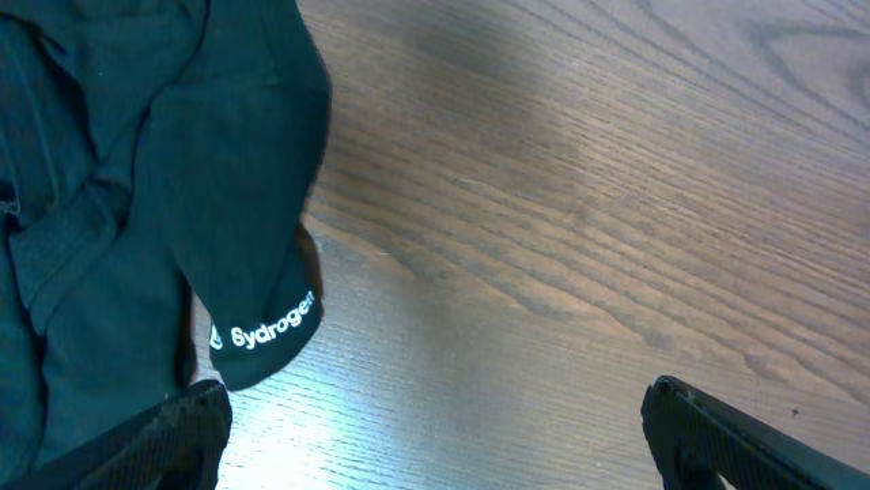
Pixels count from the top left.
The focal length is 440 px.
the black garment seen at (165, 93) depth along approach from the fingertips	7 in
fingertip-to-black garment seen at (165, 93) lateral offset	left 6 in
